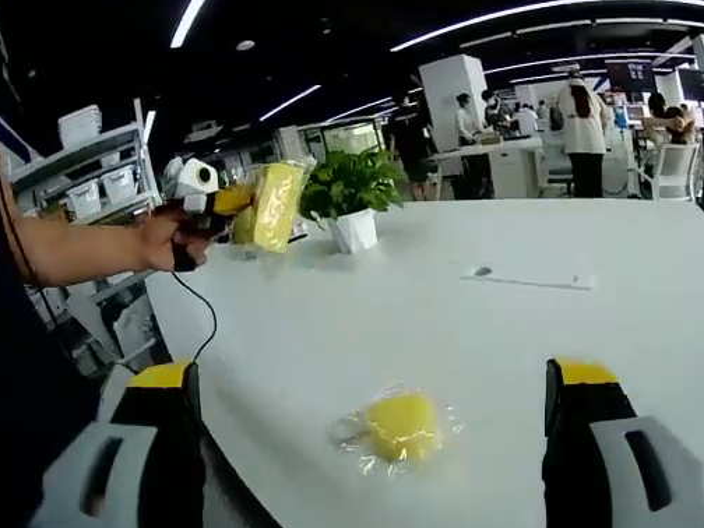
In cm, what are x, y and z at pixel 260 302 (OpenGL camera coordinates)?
(-25.3, -10.9, -78.5)

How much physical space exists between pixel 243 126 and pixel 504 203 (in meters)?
5.893

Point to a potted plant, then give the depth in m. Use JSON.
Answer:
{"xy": [349, 203], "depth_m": 0.861}

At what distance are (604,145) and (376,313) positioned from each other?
8.259 ft

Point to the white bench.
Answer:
(650, 326)

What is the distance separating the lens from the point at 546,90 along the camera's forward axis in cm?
387.4

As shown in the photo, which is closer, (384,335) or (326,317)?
(384,335)

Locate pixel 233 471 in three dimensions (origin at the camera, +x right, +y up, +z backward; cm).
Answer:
(-16.0, -27.9, -29.6)

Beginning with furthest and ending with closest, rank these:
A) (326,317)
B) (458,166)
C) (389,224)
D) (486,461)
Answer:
1. (458,166)
2. (389,224)
3. (326,317)
4. (486,461)

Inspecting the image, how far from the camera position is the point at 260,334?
623 millimetres

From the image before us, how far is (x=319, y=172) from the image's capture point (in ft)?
2.724

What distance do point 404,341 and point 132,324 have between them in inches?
50.98

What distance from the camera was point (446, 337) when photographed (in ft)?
1.499

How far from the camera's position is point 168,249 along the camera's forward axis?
1.173ft

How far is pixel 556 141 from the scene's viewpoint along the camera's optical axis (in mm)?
2351

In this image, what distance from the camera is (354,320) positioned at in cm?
58.6

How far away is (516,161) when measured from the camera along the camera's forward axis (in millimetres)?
2580

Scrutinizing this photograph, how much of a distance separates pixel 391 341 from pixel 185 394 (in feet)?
1.435
